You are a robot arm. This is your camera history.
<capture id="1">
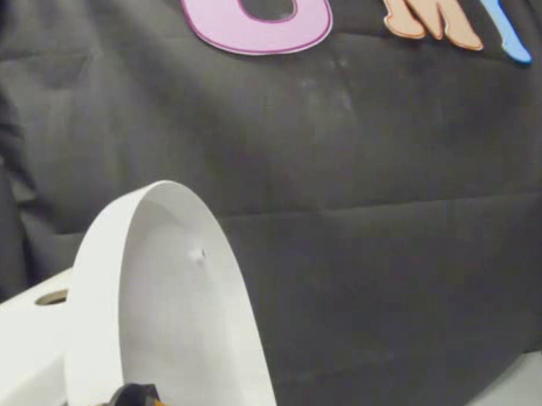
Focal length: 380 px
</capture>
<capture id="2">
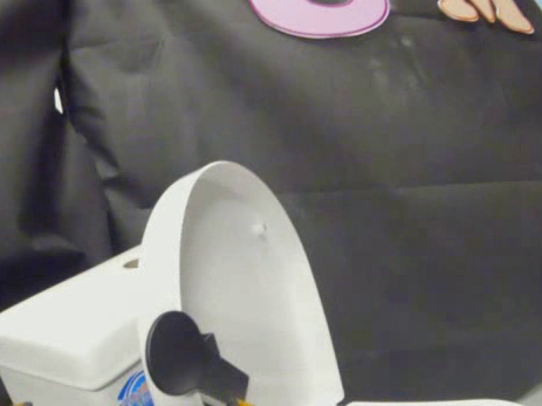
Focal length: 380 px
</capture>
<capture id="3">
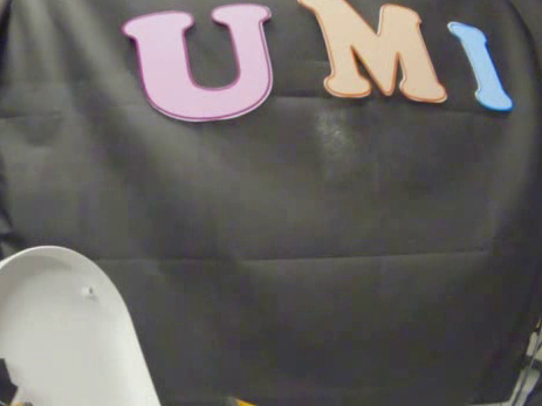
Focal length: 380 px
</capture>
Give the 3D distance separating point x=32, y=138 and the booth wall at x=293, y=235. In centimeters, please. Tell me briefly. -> roughly 63.3cm
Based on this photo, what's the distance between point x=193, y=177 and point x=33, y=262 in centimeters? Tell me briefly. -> Approximately 43.0cm.
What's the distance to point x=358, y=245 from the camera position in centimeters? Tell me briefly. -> Roughly 83.3cm from the viewpoint.
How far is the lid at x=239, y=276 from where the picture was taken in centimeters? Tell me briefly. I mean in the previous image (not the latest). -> Approximately 40.6cm.
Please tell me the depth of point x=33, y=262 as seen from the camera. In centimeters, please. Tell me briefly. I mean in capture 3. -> Approximately 41.5cm.
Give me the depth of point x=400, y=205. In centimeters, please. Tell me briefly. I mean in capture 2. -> About 70.7cm.
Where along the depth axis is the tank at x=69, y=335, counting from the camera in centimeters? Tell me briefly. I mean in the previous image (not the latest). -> 18.3cm, roughly.
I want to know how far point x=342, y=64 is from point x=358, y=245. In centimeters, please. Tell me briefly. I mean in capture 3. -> Straight line: 45.9cm.
